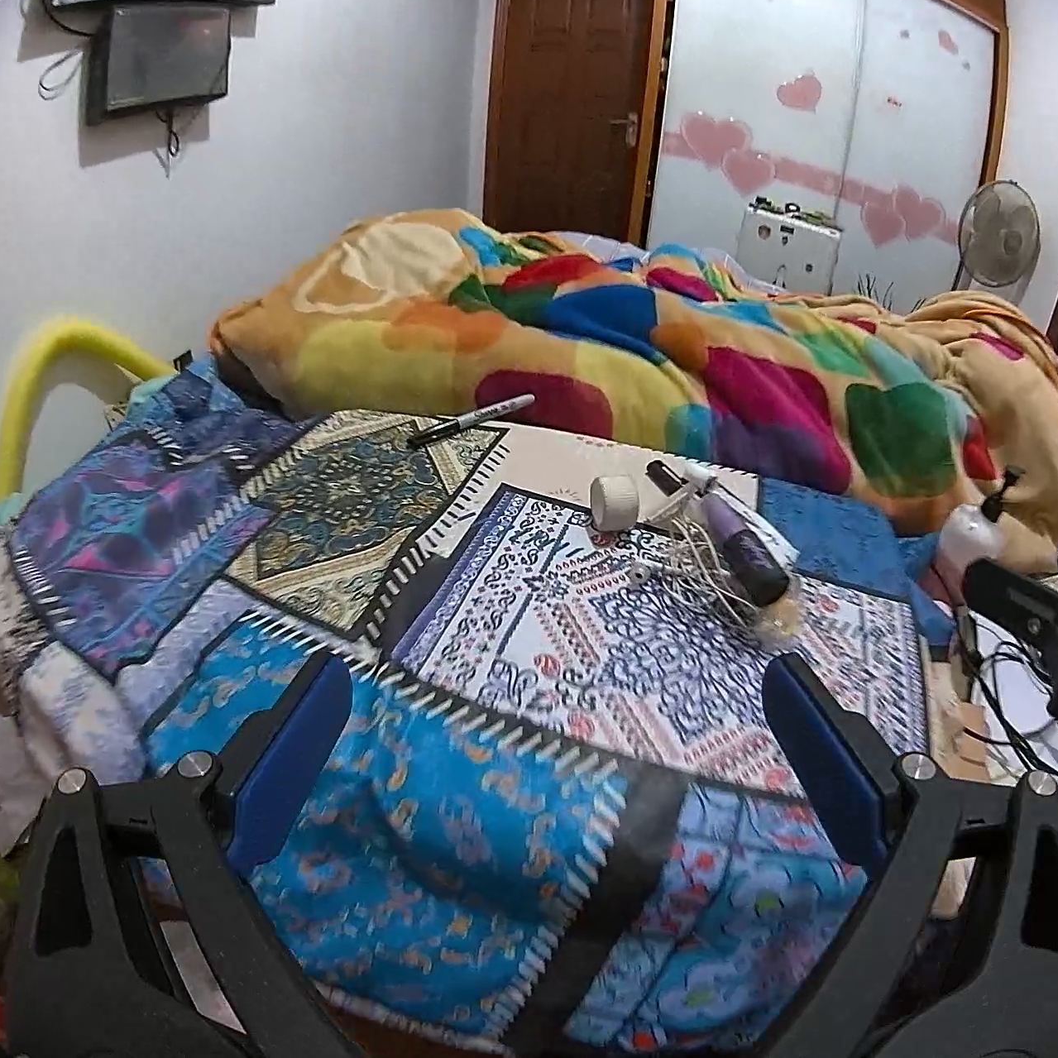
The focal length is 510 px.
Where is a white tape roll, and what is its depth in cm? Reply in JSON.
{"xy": [615, 500], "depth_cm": 33.0}
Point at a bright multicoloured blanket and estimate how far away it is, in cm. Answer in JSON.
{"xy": [638, 356], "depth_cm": 50.6}
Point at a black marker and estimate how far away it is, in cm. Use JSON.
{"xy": [470, 420], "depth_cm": 44.6}
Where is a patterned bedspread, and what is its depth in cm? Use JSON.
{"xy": [472, 728], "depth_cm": 23.7}
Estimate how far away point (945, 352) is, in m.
0.521
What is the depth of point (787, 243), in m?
1.422
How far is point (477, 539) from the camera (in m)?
0.338
